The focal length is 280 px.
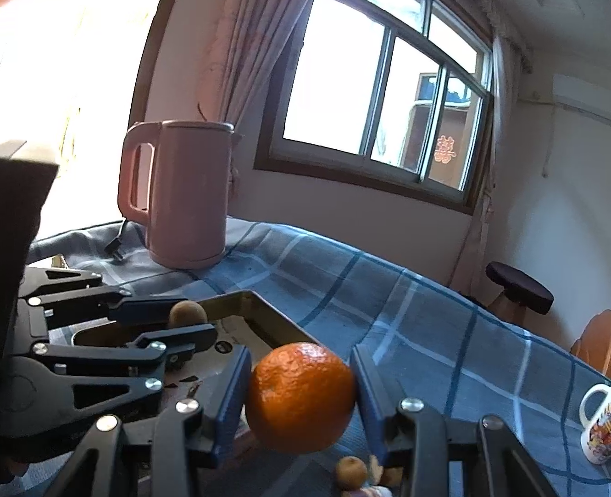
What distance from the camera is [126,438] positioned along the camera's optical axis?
0.055 meters

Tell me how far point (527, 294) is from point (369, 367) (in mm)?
2036

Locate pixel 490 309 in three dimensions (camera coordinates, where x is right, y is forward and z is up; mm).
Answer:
(1414, 1769, -423)

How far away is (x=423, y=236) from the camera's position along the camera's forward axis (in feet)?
6.172

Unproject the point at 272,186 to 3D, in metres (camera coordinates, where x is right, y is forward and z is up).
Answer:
(-0.145, 1.237, 0.278)

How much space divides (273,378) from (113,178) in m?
1.183

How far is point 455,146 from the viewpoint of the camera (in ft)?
6.261

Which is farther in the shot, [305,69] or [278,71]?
[305,69]

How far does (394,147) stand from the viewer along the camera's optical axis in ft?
5.301

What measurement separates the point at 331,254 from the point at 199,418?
15.48 inches

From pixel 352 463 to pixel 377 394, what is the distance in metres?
0.126

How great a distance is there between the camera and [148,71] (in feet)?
2.586

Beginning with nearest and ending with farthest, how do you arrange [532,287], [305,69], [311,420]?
[311,420], [305,69], [532,287]

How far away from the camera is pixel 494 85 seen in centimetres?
162.2

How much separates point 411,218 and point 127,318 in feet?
5.941

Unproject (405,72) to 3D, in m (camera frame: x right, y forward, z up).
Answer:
(0.614, 1.416, 1.103)

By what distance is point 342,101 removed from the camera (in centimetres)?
132.9

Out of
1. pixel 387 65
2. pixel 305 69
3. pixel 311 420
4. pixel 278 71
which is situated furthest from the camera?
pixel 387 65

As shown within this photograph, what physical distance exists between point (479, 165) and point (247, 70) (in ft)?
6.386

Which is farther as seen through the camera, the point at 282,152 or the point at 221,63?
the point at 282,152

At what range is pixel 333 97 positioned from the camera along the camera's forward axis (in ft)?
4.249

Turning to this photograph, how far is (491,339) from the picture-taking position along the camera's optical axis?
31.8 centimetres

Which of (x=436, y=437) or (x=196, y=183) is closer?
(x=436, y=437)
